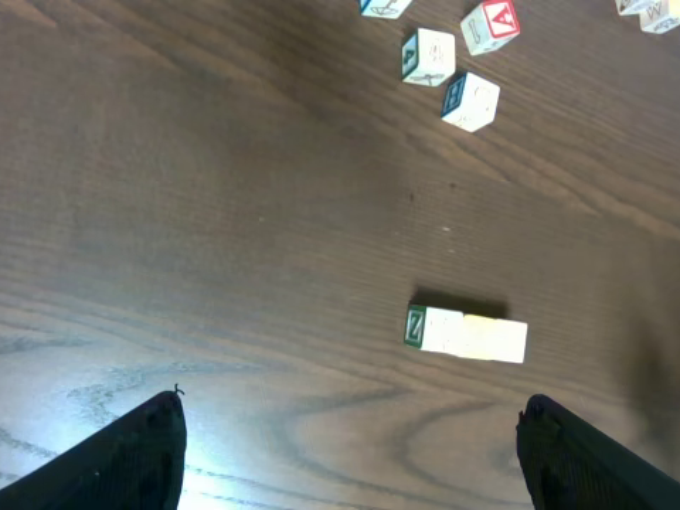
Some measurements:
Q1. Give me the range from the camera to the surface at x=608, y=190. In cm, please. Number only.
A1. 41.9

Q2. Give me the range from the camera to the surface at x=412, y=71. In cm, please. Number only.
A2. 34.2

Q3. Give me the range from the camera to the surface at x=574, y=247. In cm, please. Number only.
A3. 40.2

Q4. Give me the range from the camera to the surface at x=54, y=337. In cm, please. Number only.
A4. 27.7

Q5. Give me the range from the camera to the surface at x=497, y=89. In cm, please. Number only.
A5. 35.0

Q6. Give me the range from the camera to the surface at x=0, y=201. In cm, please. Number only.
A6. 27.2

